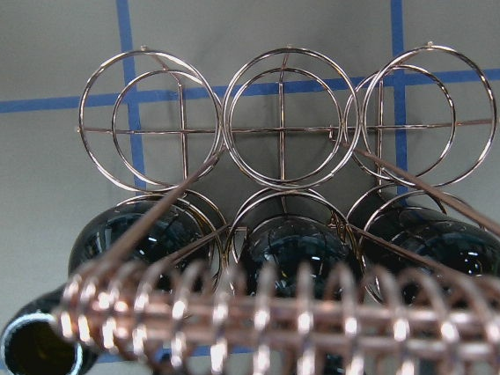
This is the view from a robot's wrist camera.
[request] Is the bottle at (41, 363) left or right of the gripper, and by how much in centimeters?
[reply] 8.0 cm left
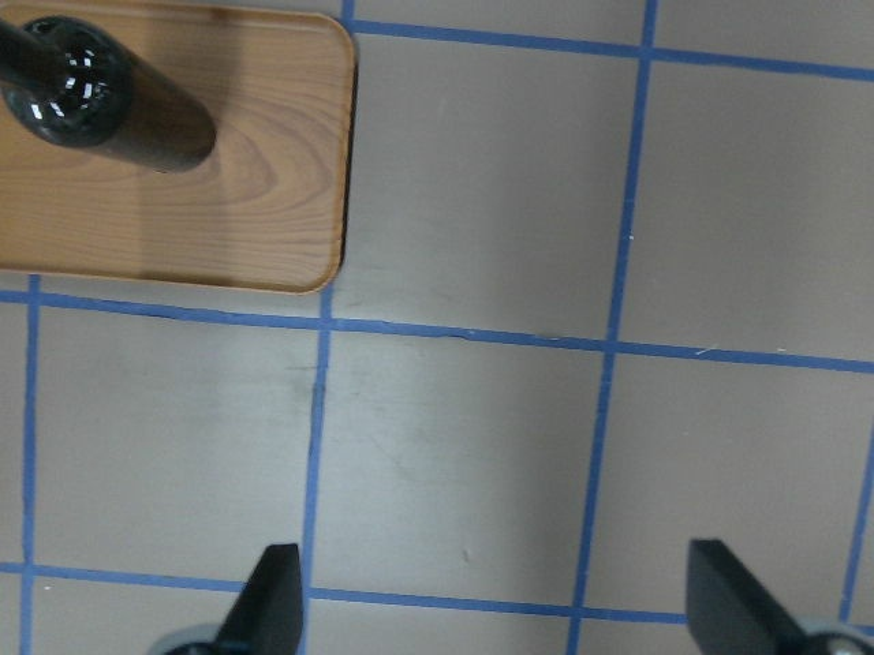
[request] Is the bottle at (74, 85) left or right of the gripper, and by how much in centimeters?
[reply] 20.6 cm left
